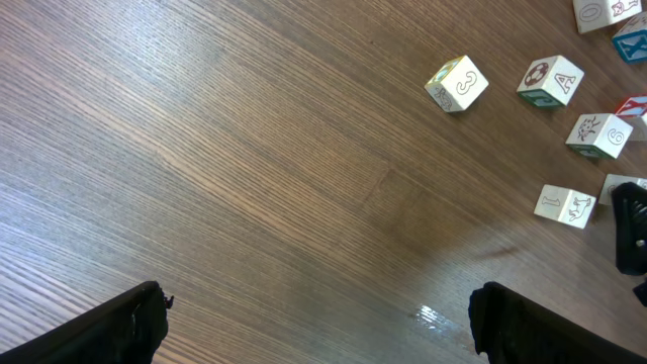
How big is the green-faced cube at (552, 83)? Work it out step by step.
Real span ≈ 4.0 cm
Opposite edges: (529, 69), (572, 95)
Apparent span = sqrt((572 - 529)^2 + (95 - 69)^2) = 50 px
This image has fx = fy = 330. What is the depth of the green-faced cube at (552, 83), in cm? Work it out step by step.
Depth = focal length * real span / apparent span = 330 * 4.0 / 50 = 26.4 cm
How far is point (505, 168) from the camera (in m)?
0.305
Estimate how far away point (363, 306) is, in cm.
30.1
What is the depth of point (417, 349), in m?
0.318
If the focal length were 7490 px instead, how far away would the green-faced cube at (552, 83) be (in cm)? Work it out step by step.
Depth = focal length * real span / apparent span = 7490 * 4.0 / 50 = 599.2 cm
